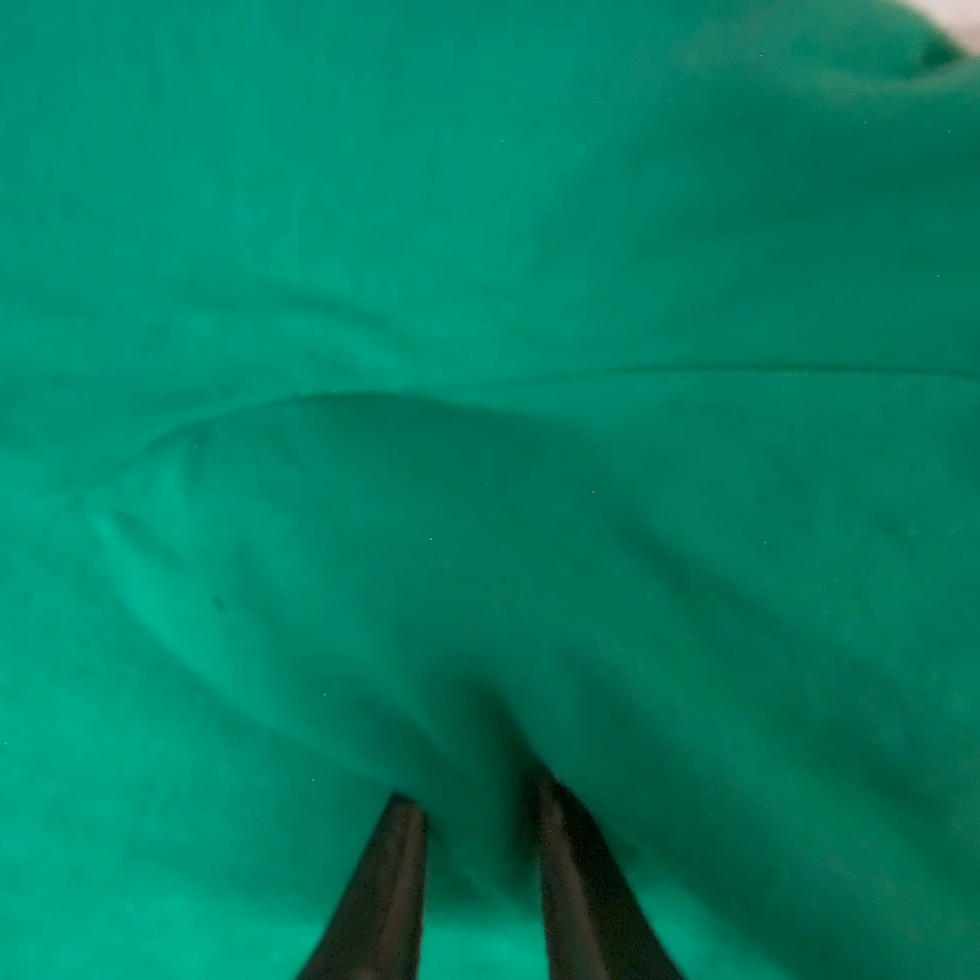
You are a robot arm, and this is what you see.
Query: sideways move needed to align with the dark green tee?
(A) 3 cm to the right
(B) 3 cm to the left
Result: (A) 3 cm to the right
Query: How far do you have to raise or lower the gripper, in its own frame, to point straight at the dark green tee?
(A) 6 cm down
(B) 6 cm up
Result: (B) 6 cm up
